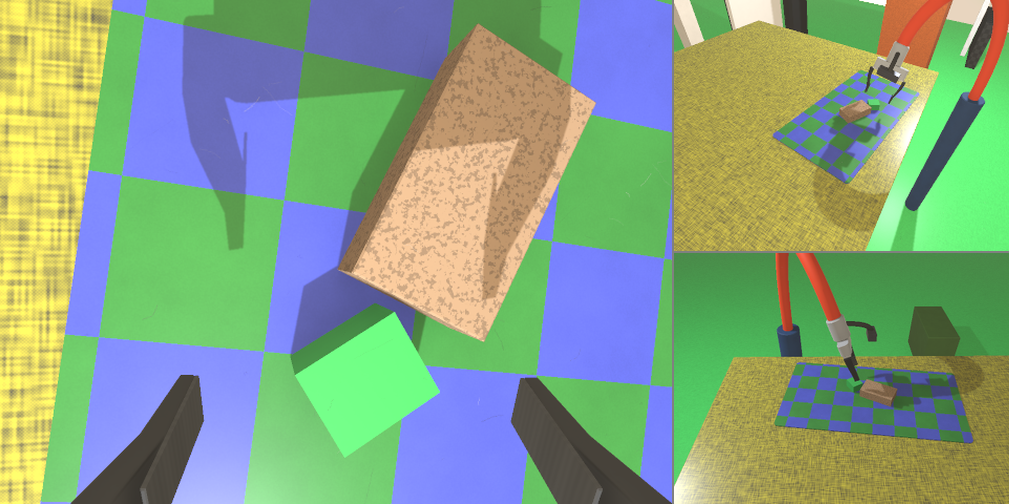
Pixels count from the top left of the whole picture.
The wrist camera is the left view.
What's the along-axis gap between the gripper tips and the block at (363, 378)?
2.5 centimeters
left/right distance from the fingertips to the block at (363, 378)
0.3 centimeters to the right
